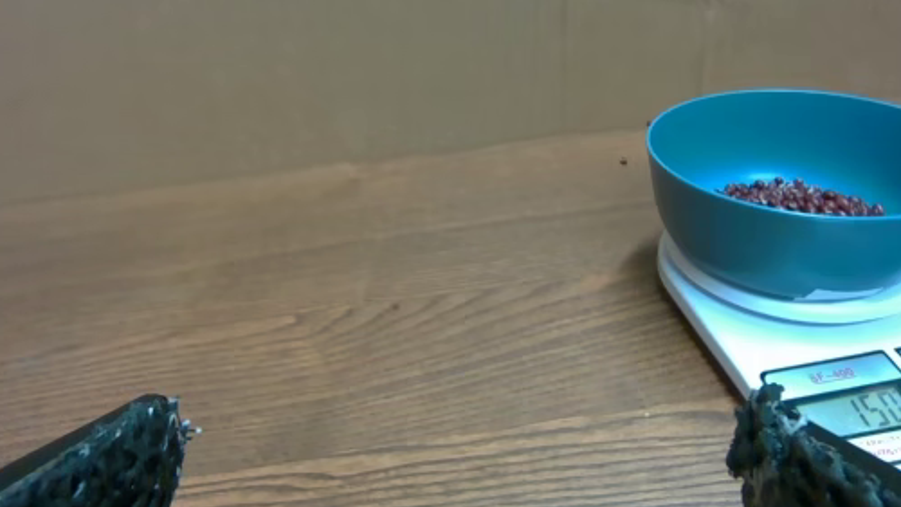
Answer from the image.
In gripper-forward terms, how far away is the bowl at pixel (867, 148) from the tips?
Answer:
Around 278 millimetres to go.
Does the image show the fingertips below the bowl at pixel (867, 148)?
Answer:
Yes.
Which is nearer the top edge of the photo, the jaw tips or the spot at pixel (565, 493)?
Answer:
The jaw tips are closer to the top edge than the spot at pixel (565, 493).
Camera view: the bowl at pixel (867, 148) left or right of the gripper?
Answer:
Hmm, right.
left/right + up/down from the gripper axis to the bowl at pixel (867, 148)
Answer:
Go 252 millimetres to the right and 47 millimetres down.
